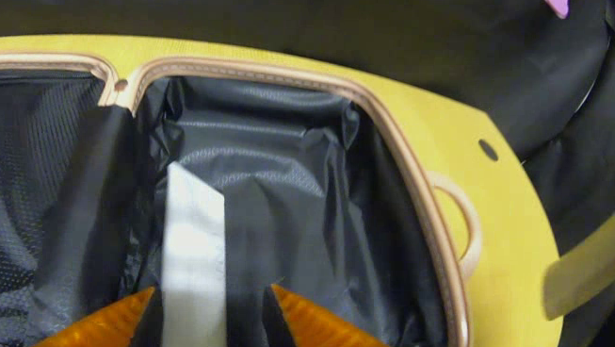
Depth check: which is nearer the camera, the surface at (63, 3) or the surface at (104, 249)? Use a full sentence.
Between the surface at (63, 3) and the surface at (104, 249), the one closer to the camera is the surface at (104, 249).
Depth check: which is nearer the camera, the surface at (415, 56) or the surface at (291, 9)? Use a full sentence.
Between the surface at (415, 56) and the surface at (291, 9), the one closer to the camera is the surface at (291, 9).
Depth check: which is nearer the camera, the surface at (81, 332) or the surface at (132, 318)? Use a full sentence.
Between the surface at (81, 332) and the surface at (132, 318), the one closer to the camera is the surface at (81, 332).
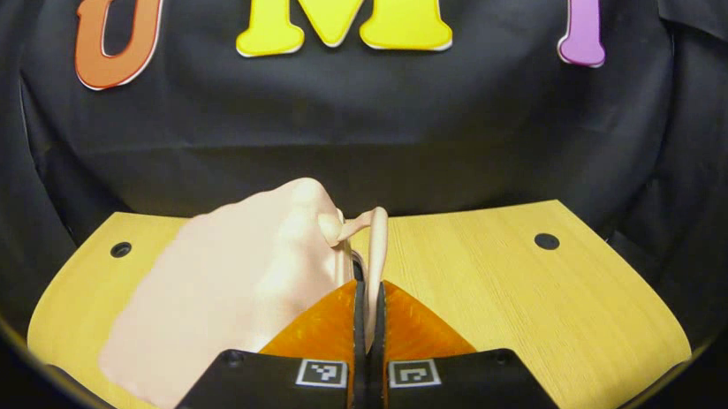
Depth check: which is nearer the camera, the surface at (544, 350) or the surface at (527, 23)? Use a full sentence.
Between the surface at (544, 350) and the surface at (527, 23), the one closer to the camera is the surface at (544, 350).
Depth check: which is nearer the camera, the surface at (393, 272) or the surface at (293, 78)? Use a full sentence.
Between the surface at (393, 272) and the surface at (293, 78), the one closer to the camera is the surface at (293, 78).
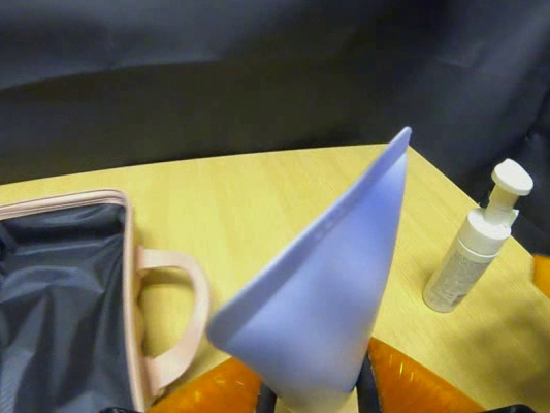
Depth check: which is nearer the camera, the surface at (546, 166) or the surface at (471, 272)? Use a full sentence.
Between the surface at (546, 166) and the surface at (471, 272), the one closer to the camera is the surface at (471, 272).
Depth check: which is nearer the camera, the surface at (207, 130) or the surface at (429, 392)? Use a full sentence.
Between the surface at (207, 130) and the surface at (429, 392), the one closer to the camera is the surface at (429, 392).
